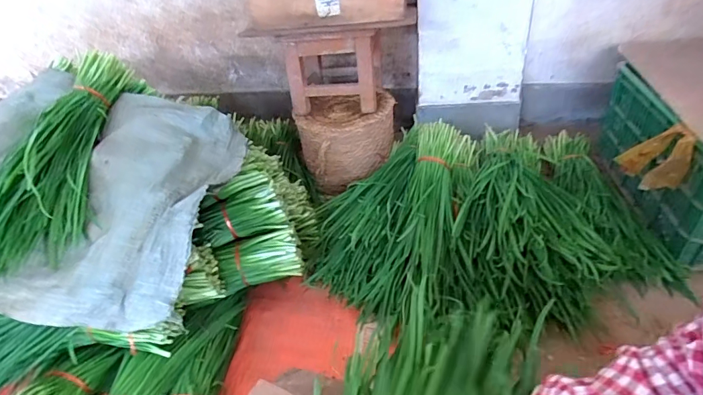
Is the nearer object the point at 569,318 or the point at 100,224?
the point at 100,224

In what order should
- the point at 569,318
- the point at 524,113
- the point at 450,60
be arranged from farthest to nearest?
1. the point at 524,113
2. the point at 450,60
3. the point at 569,318

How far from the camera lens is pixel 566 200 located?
2.861 feet

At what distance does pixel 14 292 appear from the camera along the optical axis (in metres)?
0.646

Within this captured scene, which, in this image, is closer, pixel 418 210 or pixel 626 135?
pixel 418 210

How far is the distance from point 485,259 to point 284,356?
0.429m

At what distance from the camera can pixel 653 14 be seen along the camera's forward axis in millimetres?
1101

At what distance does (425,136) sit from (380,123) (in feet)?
0.469

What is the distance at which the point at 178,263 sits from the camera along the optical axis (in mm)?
673

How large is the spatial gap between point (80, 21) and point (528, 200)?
1.526 meters

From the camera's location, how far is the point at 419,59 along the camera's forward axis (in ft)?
3.708

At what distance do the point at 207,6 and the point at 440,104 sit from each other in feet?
2.604

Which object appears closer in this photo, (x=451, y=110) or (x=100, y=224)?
(x=100, y=224)

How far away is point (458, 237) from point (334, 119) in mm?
472

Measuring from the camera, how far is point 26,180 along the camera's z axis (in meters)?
0.646

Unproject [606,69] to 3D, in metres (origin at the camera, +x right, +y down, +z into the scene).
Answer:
(0.725, -0.367, 1.201)

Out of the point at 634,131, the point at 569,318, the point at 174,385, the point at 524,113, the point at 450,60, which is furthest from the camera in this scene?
the point at 524,113

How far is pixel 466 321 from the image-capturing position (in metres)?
0.487

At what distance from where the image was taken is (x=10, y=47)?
1.487 m

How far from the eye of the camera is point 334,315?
2.836 feet

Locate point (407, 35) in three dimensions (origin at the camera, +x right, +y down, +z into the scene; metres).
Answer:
(0.170, -0.495, 1.255)

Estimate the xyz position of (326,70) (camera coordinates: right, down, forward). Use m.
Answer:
(-0.077, -0.386, 1.234)

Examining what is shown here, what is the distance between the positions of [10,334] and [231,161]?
454 mm
